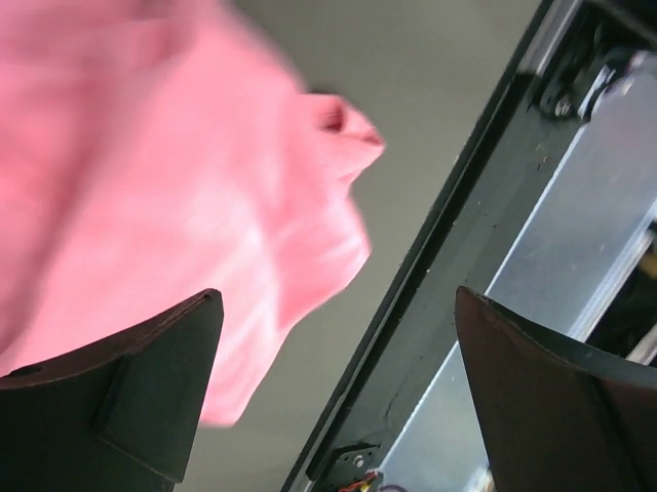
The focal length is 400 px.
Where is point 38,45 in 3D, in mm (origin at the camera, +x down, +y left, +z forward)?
(-84, 123, 165)

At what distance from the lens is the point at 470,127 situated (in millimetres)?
336

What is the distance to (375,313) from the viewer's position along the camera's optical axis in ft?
1.242

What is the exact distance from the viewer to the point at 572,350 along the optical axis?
0.087 metres

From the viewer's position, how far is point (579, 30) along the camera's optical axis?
342 mm

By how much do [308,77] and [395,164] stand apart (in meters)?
0.101

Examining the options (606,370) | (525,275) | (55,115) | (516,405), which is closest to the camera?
(606,370)

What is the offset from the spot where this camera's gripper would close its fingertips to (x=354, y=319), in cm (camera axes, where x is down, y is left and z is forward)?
(4.7, -1.8, 21.5)

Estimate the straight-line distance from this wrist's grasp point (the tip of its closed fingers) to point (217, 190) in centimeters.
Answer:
11.0

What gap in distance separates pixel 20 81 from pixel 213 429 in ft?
0.899

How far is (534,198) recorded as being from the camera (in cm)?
43.1

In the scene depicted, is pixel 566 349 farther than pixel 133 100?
No

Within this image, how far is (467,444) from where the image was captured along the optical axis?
0.667m

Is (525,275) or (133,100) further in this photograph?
(525,275)

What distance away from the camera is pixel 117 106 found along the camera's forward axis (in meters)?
0.190

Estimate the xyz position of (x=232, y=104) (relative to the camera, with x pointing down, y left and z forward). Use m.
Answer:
(-0.075, 0.053, 0.210)

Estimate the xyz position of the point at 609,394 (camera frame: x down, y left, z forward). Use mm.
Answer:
(24, -44, 63)

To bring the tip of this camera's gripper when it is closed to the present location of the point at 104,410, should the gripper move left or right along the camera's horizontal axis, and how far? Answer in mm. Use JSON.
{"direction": "left", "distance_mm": 45}

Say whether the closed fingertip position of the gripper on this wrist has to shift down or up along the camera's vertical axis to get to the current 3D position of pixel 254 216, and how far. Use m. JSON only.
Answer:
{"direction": "up", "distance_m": 0.037}

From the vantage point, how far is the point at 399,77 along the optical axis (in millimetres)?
272

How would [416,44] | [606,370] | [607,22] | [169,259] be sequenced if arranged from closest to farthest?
[606,370] → [169,259] → [416,44] → [607,22]

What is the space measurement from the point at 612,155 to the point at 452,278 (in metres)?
0.273

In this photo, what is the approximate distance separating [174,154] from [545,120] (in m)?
0.342

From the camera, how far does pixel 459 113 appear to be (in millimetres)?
320

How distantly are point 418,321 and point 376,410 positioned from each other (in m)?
0.120

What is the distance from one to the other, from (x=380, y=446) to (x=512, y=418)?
1.465 feet

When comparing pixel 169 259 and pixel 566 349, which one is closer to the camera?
pixel 566 349
